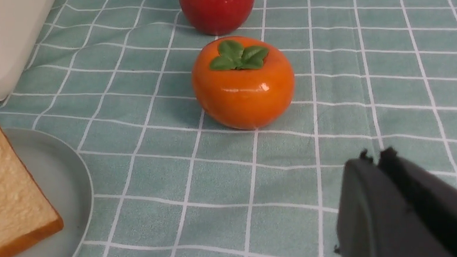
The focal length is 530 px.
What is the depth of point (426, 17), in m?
0.55
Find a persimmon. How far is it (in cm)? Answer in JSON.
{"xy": [242, 71], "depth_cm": 41.7}
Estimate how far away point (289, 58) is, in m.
0.52
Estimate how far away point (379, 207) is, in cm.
9.1
